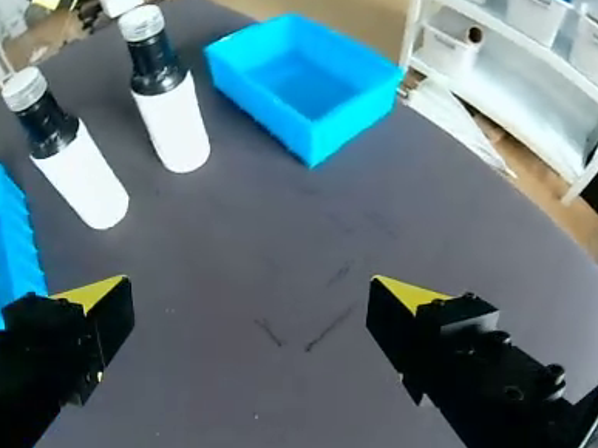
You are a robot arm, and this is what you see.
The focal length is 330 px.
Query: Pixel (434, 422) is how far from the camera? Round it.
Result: 25 cm
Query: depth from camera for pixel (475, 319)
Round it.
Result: 8 cm
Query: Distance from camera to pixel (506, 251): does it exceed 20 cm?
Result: yes
